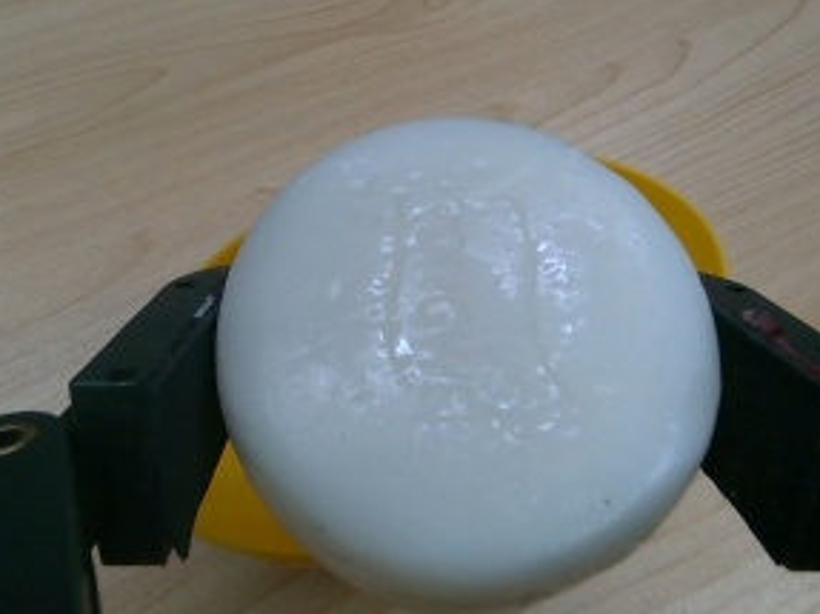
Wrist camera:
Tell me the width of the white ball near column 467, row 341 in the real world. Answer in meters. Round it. I'd say 0.06 m.
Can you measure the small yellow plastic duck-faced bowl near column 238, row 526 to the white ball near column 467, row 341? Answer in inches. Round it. Roughly 2 in in a straight line.
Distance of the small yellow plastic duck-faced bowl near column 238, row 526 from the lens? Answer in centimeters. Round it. The depth is 10 cm.
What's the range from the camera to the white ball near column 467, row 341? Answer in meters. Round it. I'd say 0.07 m.
